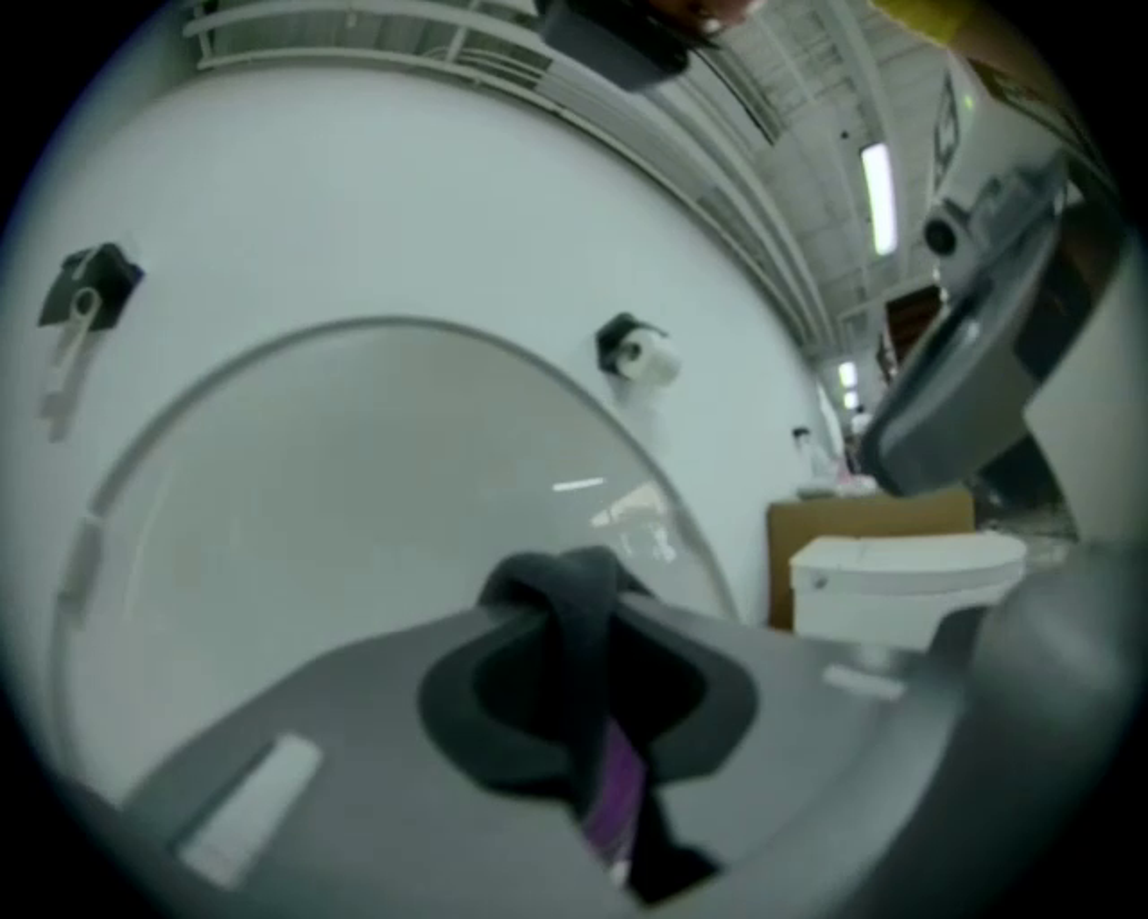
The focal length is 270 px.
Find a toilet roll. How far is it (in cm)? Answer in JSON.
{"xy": [648, 356], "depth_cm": 48.6}
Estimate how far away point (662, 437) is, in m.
0.641
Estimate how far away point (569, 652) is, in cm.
8.2
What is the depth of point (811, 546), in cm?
70.1
